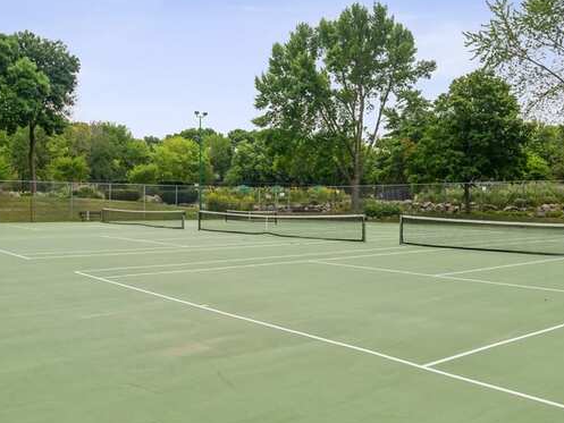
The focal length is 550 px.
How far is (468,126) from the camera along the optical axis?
3850cm

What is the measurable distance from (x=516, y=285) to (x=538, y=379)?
5794 millimetres

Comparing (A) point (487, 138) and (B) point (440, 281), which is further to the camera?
(A) point (487, 138)

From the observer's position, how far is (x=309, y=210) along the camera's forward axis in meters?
42.1

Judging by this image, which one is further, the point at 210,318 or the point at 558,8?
the point at 558,8

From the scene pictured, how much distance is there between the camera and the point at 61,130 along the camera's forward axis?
53138 mm

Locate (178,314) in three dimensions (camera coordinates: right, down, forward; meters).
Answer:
(-1.37, 1.37, 7.40)

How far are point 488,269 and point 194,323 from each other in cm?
788

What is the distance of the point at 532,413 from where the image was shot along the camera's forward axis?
148 inches

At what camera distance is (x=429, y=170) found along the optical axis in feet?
140

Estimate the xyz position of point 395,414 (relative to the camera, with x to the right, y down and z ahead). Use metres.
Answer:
(0.79, 1.42, 3.79)

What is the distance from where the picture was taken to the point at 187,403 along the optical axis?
4.09 m

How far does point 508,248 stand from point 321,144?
29.8 meters

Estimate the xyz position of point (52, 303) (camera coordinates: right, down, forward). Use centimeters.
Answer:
(-337, 135, 832)

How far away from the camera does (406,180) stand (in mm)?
66807

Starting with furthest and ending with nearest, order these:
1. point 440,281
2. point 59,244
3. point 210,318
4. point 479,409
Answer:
point 59,244 > point 440,281 > point 210,318 > point 479,409

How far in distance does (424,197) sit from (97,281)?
2802cm

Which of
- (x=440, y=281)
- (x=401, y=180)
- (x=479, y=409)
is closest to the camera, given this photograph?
(x=479, y=409)

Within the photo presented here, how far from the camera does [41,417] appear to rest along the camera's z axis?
3863 millimetres

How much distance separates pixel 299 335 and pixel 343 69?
132 feet

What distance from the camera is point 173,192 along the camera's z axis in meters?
53.3

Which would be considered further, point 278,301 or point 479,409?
point 278,301

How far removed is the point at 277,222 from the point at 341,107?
15079 millimetres
